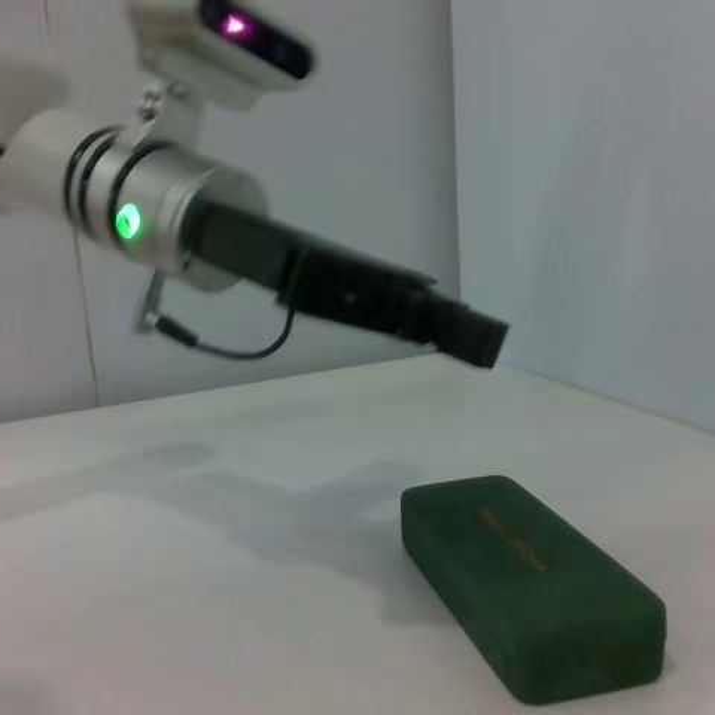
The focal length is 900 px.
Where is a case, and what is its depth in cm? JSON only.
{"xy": [536, 589], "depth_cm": 36.6}
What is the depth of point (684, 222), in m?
0.611
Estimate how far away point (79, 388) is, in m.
0.733
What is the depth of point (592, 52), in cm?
65.6
